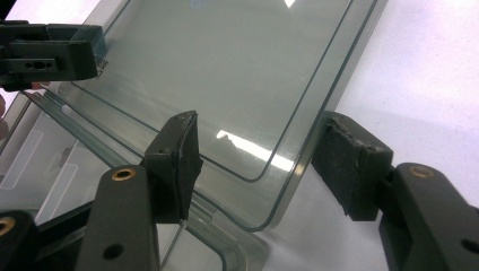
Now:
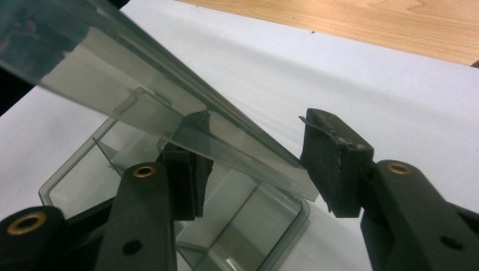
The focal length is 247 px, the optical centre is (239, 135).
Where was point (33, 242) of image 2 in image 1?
on the gripper
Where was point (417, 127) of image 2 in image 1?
[415, 62]
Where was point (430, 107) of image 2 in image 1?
[433, 25]
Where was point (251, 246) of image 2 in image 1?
out of view
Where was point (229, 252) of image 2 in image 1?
out of view
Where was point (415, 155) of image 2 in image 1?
[417, 111]
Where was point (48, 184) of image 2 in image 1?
out of view
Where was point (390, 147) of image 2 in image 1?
[376, 105]
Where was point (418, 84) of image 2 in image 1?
out of view
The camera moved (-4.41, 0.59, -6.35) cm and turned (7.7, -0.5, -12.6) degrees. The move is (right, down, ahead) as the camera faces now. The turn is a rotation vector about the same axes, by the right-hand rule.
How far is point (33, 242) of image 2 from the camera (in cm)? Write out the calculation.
In image 1: it moves with the camera, so can't triangulate
Estimated depth ≈ 5.0 cm
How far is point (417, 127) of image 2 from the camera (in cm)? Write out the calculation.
In image 1: (415, 62)
Lens distortion: small
With the camera's turn undone = (415, 62) rotated by (-7.7, 0.5, 12.6) degrees = (423, 136)
Disparity in y = 136 - 127 = 9 px, too small to triangulate
Estimated depth ≈ 16.5 cm
